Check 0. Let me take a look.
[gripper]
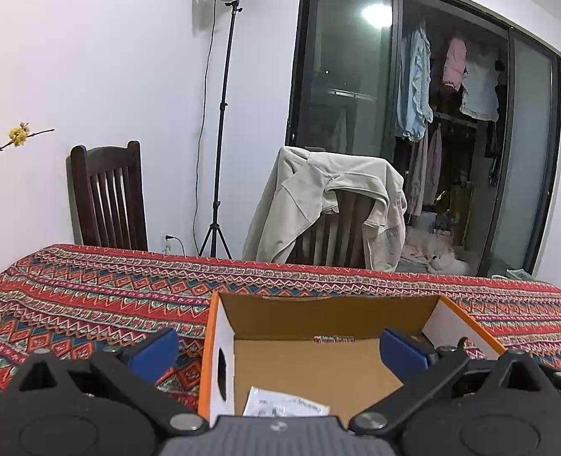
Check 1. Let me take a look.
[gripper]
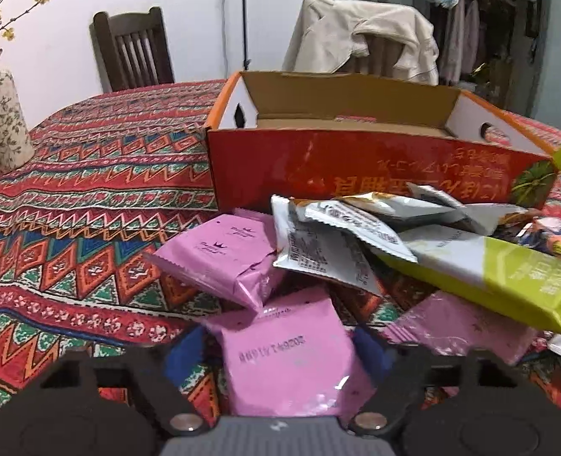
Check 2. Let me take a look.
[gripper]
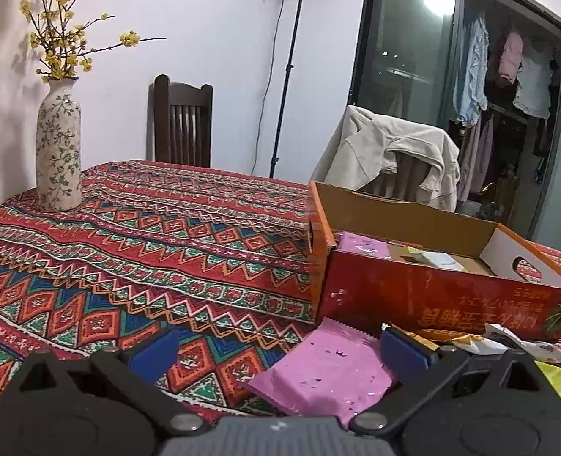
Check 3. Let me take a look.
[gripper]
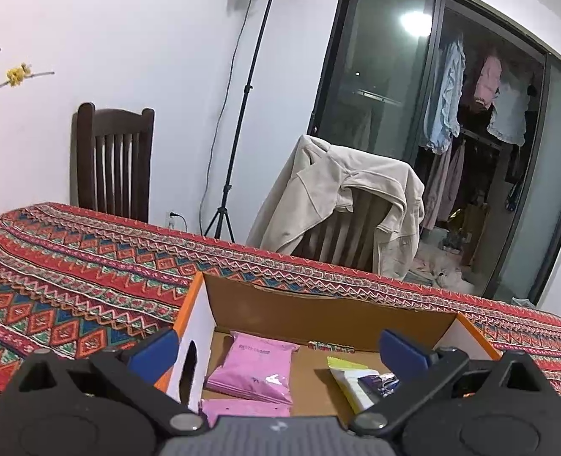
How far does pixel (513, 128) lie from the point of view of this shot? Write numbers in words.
Two thousand three hundred seven millimetres
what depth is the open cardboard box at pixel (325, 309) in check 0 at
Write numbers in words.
Three hundred ninety-seven millimetres
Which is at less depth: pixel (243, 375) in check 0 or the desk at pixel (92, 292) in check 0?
Pixel (243, 375) in check 0
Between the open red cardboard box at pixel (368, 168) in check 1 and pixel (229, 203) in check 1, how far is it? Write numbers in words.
One hundred five millimetres
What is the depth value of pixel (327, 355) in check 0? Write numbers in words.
Three hundred seventy-six millimetres
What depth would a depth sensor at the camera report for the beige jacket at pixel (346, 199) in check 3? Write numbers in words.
One thousand ninety-eight millimetres
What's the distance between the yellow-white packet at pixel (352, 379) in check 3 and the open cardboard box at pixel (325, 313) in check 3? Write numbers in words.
Eighty-three millimetres
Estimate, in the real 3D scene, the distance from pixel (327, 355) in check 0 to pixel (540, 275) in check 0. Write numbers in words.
Two thousand eight hundred eleven millimetres
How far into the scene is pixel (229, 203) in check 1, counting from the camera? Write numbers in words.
Two hundred thirty-seven millimetres
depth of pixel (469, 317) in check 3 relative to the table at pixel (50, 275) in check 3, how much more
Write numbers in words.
One hundred seventy millimetres
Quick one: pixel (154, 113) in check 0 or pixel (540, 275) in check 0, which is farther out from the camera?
Pixel (540, 275) in check 0
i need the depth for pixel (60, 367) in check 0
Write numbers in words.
Sixty-nine millimetres
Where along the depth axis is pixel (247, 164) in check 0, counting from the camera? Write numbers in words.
One thousand eight hundred four millimetres
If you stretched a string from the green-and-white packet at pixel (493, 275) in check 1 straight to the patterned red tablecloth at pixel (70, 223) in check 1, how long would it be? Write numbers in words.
Three hundred sixteen millimetres
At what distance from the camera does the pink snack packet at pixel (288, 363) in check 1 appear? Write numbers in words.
One hundred twenty-seven millimetres
